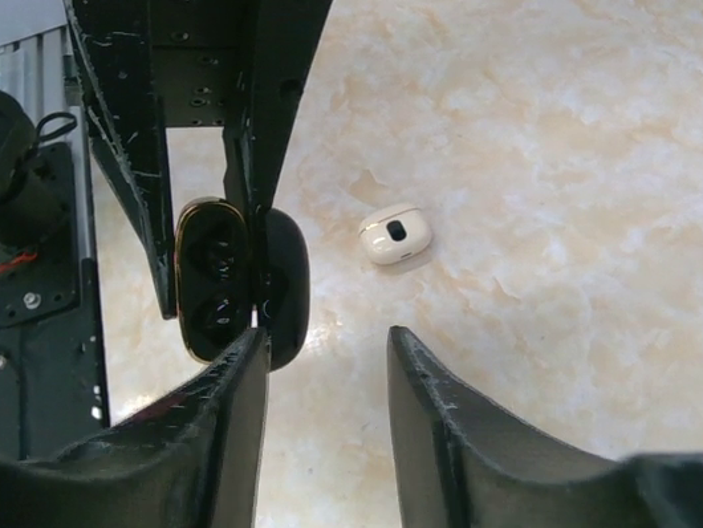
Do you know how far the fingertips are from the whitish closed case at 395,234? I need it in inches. 11.7 in
